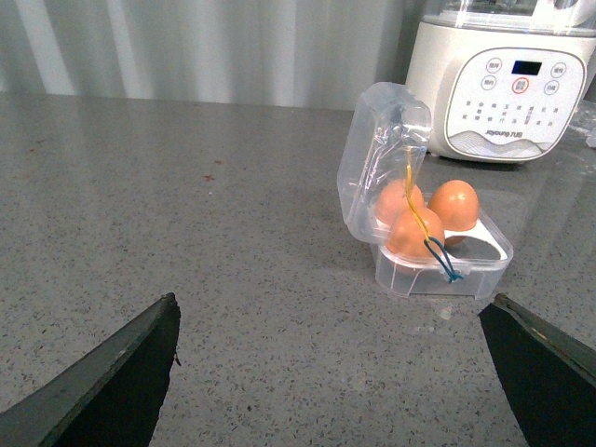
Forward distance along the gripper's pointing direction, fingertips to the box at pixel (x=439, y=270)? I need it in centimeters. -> 13.3 cm
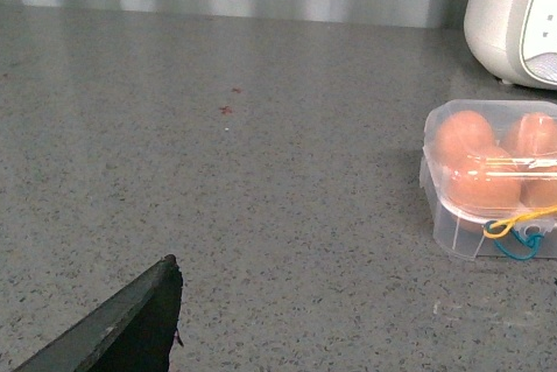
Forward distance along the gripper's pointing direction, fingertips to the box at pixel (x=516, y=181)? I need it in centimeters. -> 14.7 cm
